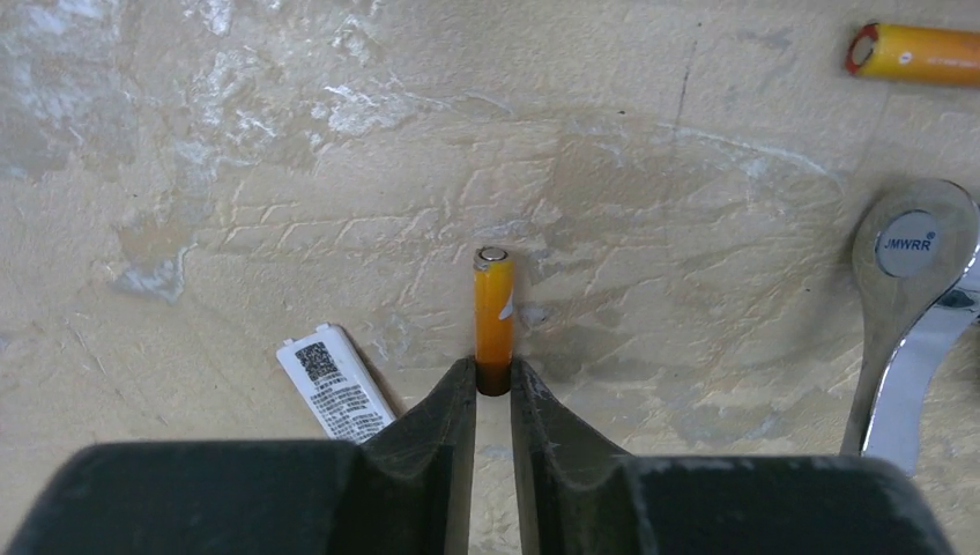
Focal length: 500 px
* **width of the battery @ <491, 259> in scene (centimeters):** 1.0
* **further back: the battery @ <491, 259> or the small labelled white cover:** small labelled white cover
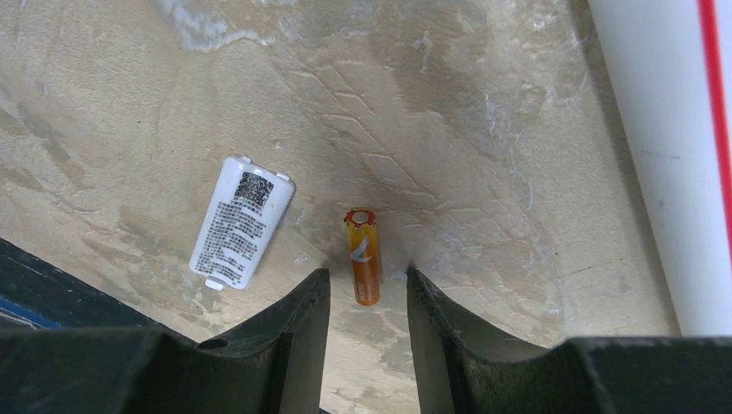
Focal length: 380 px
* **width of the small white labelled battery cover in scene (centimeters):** 2.3
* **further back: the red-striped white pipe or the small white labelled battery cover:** small white labelled battery cover
